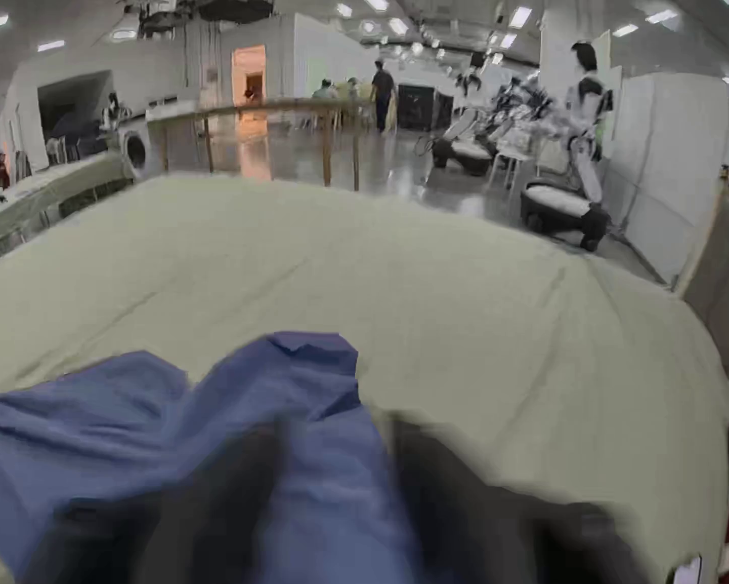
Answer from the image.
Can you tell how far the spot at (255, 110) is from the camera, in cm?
Maybe 145.0 cm.
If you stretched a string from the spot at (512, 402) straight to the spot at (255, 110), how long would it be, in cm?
roughly 189.0 cm
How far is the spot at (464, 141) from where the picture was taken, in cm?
302.4 cm, roughly.
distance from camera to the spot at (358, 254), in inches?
It's about 19.5 in away.
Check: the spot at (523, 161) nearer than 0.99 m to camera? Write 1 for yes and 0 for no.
0
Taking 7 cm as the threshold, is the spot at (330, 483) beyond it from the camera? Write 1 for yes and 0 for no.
1
